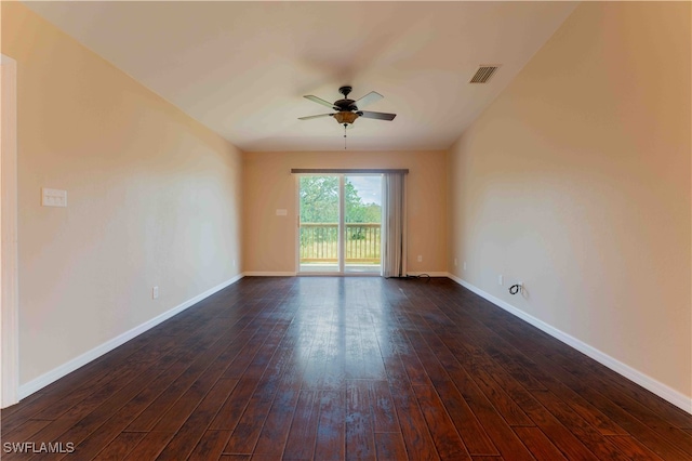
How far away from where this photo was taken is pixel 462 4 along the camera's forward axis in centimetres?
211

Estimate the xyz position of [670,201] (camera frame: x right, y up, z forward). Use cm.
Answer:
(187, 16, 165)

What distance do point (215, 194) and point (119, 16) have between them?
2.55 m

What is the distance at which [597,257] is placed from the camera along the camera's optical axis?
84.4 inches

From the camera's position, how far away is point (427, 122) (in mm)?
4168

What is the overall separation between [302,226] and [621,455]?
5.15 meters

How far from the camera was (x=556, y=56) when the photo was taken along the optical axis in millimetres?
2480

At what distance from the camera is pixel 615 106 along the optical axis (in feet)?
6.50

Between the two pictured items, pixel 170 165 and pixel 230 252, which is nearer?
pixel 170 165

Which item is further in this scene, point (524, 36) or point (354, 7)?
point (524, 36)

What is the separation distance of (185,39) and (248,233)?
3.71 meters

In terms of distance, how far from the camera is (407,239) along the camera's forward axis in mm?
5512

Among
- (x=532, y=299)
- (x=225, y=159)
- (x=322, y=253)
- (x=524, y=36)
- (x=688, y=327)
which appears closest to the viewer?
(x=688, y=327)

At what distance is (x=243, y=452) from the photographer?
1.29m

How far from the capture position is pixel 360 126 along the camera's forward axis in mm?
4262

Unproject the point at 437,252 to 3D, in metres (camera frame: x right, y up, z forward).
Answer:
(1.76, -0.43, 5.55)

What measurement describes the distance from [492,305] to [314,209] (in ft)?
11.7

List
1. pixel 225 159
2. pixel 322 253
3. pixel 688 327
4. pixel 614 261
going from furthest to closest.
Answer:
pixel 322 253 → pixel 225 159 → pixel 614 261 → pixel 688 327

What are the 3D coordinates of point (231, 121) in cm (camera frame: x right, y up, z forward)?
(-156, 149, 394)

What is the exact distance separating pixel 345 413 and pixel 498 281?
280 centimetres

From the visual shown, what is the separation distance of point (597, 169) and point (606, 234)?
49cm

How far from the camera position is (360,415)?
5.09ft
